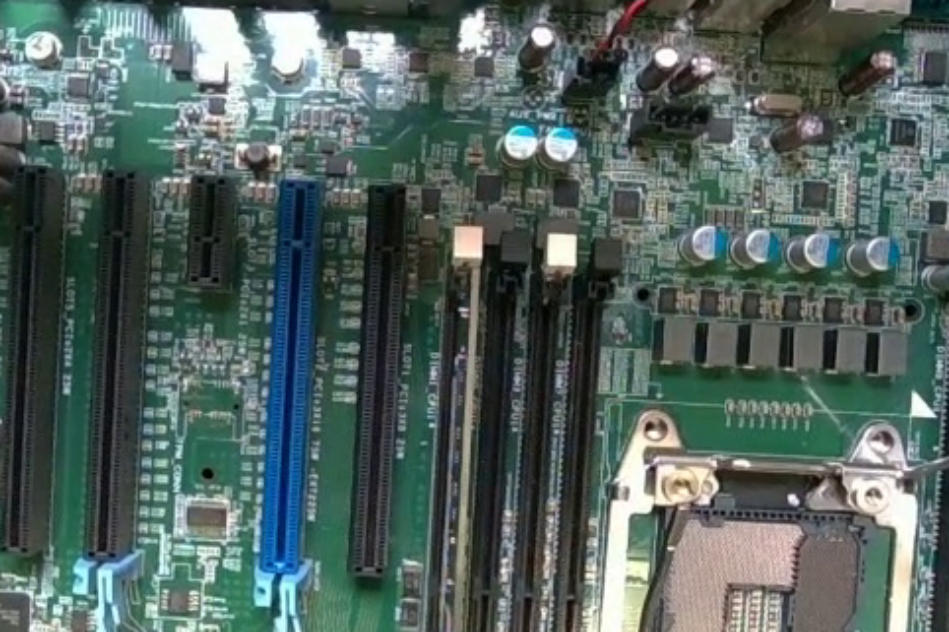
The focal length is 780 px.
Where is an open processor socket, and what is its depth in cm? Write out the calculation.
Location: (757, 607)
Edge pixels: (599, 596), (911, 612)
Apparent span = sqrt((911 - 599)^2 + (612 - 596)^2) = 312 px
True span ≈ 7.9 cm
Depth = focal length * true span / apparent span = 780 * 7.9 / 312 = 19.8 cm
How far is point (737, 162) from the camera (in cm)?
18.8
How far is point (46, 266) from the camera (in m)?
0.182
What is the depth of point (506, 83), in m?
0.188
